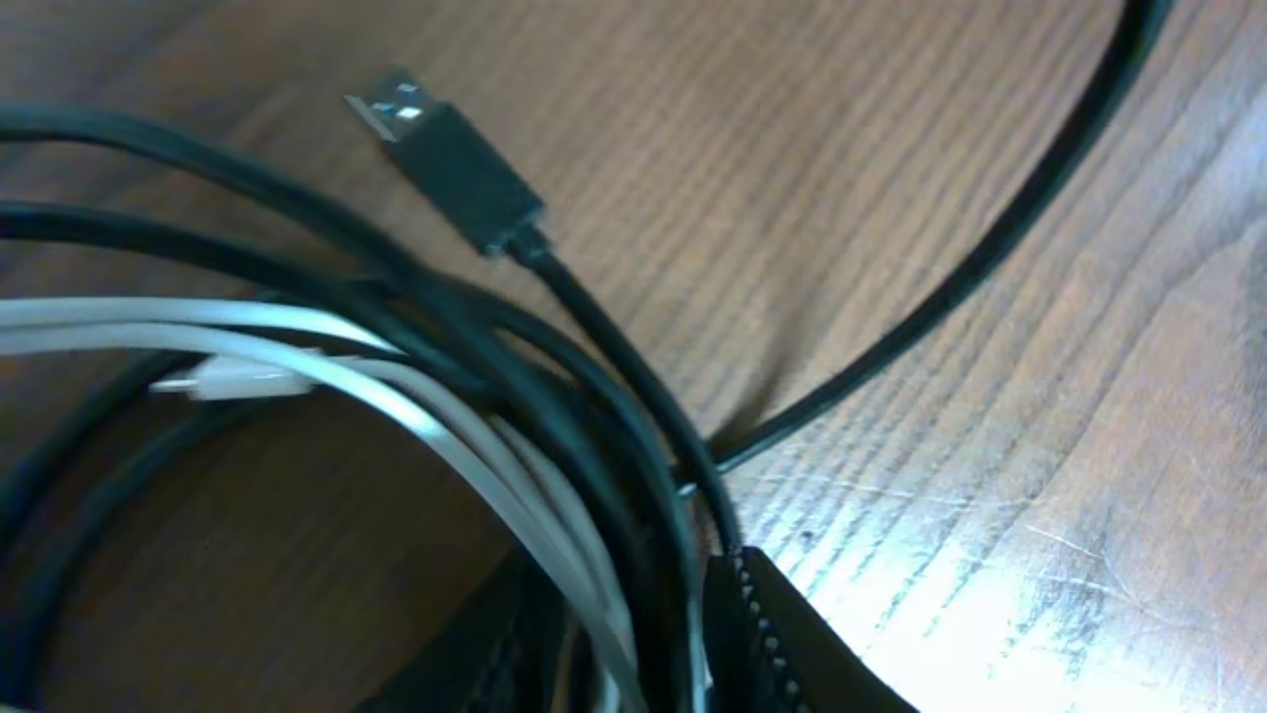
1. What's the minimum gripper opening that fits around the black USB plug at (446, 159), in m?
Somewhere near 0.016 meters.
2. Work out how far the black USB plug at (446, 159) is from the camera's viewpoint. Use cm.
About 12.2 centimeters.
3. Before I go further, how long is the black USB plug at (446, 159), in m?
Estimated 0.040 meters.
